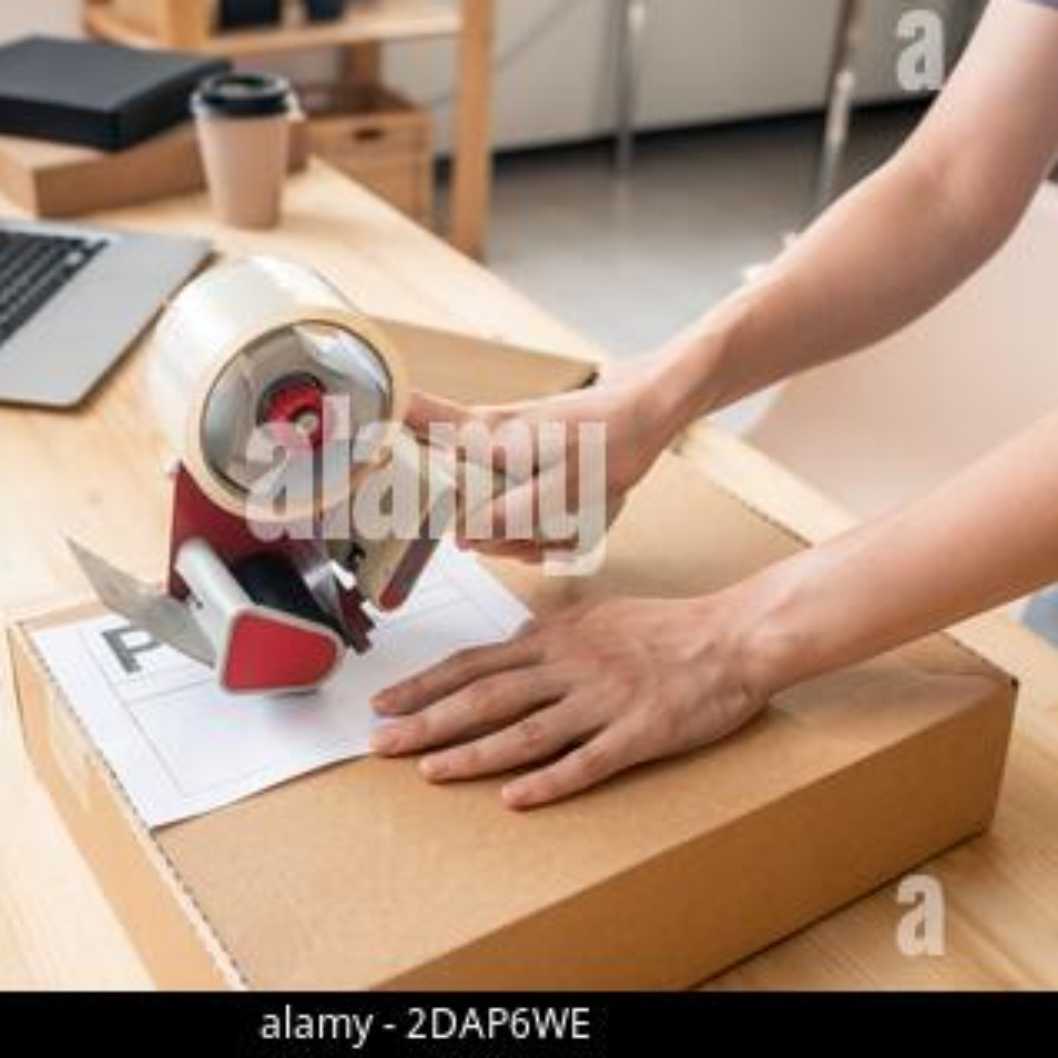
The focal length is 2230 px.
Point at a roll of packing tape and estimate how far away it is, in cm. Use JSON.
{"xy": [274, 390], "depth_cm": 94.2}
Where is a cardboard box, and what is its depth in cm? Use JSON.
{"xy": [560, 863], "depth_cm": 93.1}
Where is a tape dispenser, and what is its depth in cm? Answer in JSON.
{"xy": [281, 480], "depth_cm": 96.2}
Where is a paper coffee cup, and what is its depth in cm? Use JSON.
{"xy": [244, 144], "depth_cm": 162.3}
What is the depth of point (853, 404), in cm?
160.9
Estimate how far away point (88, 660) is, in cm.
103.6
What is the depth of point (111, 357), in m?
1.415
